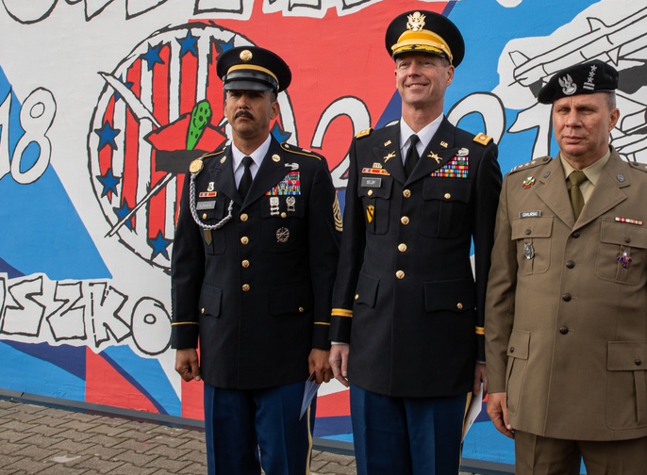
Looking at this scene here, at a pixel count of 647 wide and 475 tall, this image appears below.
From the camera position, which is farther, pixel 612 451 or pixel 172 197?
pixel 172 197

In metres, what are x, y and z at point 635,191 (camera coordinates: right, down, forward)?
(0.98, -0.15, 2.42)

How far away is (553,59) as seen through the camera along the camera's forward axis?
421cm

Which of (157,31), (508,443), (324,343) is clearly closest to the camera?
(324,343)

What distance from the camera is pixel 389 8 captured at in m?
4.54

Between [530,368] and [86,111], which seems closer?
[530,368]

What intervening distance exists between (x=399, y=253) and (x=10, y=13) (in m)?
4.19

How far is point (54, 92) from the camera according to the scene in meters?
5.40

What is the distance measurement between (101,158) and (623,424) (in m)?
3.99

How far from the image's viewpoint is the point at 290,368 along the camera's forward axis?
3.00 m

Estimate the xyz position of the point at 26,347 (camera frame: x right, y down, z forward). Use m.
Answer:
(-2.15, 0.80, 5.51)

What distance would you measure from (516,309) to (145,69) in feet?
11.5

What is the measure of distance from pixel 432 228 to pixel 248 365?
2.96ft

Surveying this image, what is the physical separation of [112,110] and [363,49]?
185 cm

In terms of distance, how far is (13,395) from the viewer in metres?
5.58

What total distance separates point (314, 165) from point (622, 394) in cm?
145

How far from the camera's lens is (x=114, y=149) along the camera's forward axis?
5.24 m

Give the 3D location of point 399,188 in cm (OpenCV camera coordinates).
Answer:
(27, -18, 275)

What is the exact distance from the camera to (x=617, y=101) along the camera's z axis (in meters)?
4.12

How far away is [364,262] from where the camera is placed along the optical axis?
9.33ft

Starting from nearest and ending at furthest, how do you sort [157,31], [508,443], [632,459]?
1. [632,459]
2. [508,443]
3. [157,31]

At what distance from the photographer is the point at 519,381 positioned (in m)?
2.49

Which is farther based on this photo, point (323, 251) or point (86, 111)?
point (86, 111)
